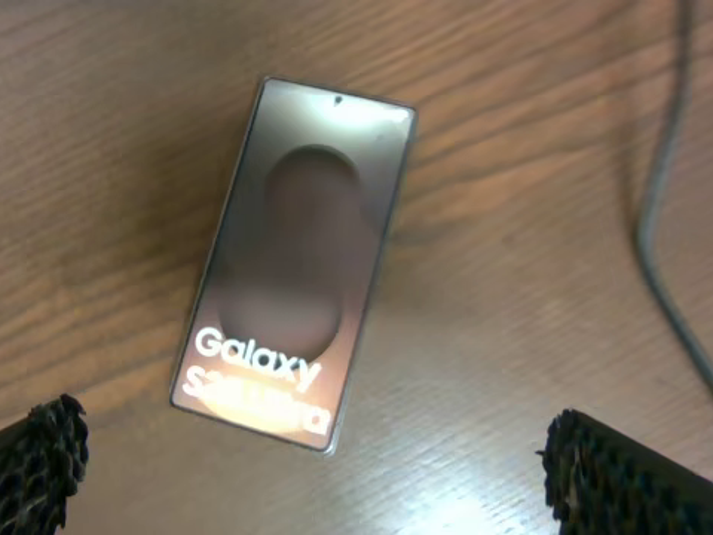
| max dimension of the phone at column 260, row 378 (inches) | 6.3 |
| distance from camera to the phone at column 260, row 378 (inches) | 8.5 |
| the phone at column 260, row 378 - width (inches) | 3.0 |
